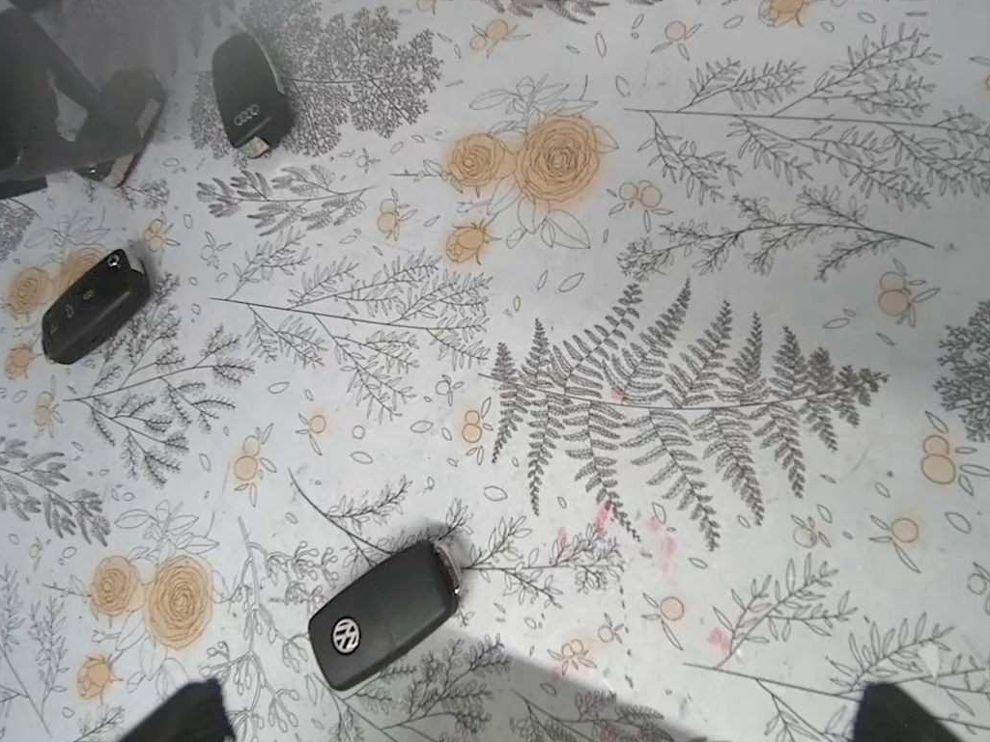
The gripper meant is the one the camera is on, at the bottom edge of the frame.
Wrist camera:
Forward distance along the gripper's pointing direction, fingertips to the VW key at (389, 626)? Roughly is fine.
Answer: 13 cm.
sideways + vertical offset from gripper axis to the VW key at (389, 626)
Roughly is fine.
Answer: Left: 6 cm / down: 12 cm.
